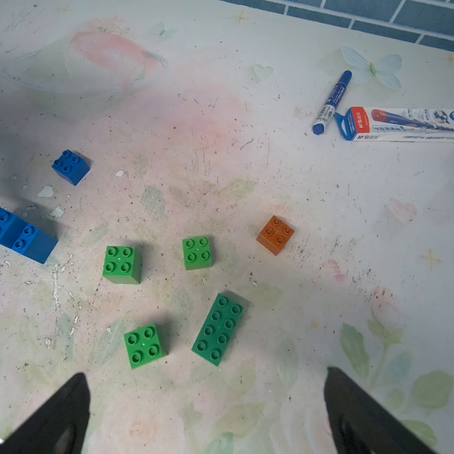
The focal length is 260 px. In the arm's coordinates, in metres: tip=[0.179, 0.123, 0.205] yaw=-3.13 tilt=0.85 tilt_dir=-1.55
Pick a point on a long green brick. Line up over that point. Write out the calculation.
Long green brick: pixel (223, 317)
Where the gripper would land: (203, 358)
Gap right in the image: about 0.022 m
Gap up in the image: about 0.038 m
Image right, in the arm's axes = (cos(yaw), sin(yaw)) = (cos(-3.13), sin(-3.13)) = (-1.000, -0.012)
Image up, in the arm's axes = (-sin(yaw), cos(yaw)) = (0.012, -1.000)
Move = gap right * image right + gap up * image up = 0.022 * (-1.000, -0.012) + 0.038 * (0.012, -1.000) = (-0.022, -0.038) m
Goal = tip + move = (0.179, 0.123) + (-0.022, -0.038) = (0.157, 0.085) m
Distance to move = sqrt((-0.022)^2 + (-0.038)^2) = 0.044 m
Lined up before moving (within 0.02 m)? 0.044 >= 0.02, so no
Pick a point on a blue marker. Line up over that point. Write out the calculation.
Blue marker: pixel (334, 98)
Where the gripper would land: (203, 358)
Gap right in the image: about 0.192 m
Gap up in the image: about 0.329 m
Image right, in the arm's axes = (cos(yaw), sin(yaw)) = (cos(-3.13), sin(-3.13)) = (-1.000, -0.012)
Image up, in the arm's axes = (-sin(yaw), cos(yaw)) = (0.012, -1.000)
Move = gap right * image right + gap up * image up = 0.192 * (-1.000, -0.012) + 0.329 * (0.012, -1.000) = (-0.188, -0.331) m
Goal = tip + move = (0.179, 0.123) + (-0.188, -0.331) = (-0.009, -0.208) m
Distance to move = sqrt((-0.188)^2 + (-0.331)^2) = 0.381 m
Lined up before moving (within 0.02 m)? 0.381 >= 0.02, so no
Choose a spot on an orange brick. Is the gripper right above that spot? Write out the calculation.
Orange brick: pixel (276, 232)
Where the gripper would land: (203, 358)
Gap right in the image: about 0.088 m
Gap up in the image: about 0.130 m
Image right, in the arm's axes = (cos(yaw), sin(yaw)) = (cos(-3.13), sin(-3.13)) = (-1.000, -0.012)
Image up, in the arm's axes = (-sin(yaw), cos(yaw)) = (0.012, -1.000)
Move = gap right * image right + gap up * image up = 0.088 * (-1.000, -0.012) + 0.130 * (0.012, -1.000) = (-0.086, -0.131) m
Goal = tip + move = (0.179, 0.123) + (-0.086, -0.131) = (0.093, -0.008) m
Distance to move = sqrt((-0.086)^2 + (-0.131)^2) = 0.157 m
Lined up (within 0.02 m)? 0.157 >= 0.02, so no
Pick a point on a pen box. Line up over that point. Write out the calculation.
Pen box: pixel (367, 123)
Where the gripper would land: (203, 358)
Gap right in the image: about 0.234 m
Gap up in the image: about 0.289 m
Image right, in the arm's axes = (cos(yaw), sin(yaw)) = (cos(-3.13), sin(-3.13)) = (-1.000, -0.012)
Image up, in the arm's axes = (-sin(yaw), cos(yaw)) = (0.012, -1.000)
Move = gap right * image right + gap up * image up = 0.234 * (-1.000, -0.012) + 0.289 * (0.012, -1.000) = (-0.231, -0.292) m
Goal = tip + move = (0.179, 0.123) + (-0.231, -0.292) = (-0.052, -0.169) m
Distance to move = sqrt((-0.231)^2 + (-0.292)^2) = 0.372 m
Lined up before moving (within 0.02 m)? 0.372 >= 0.02, so no
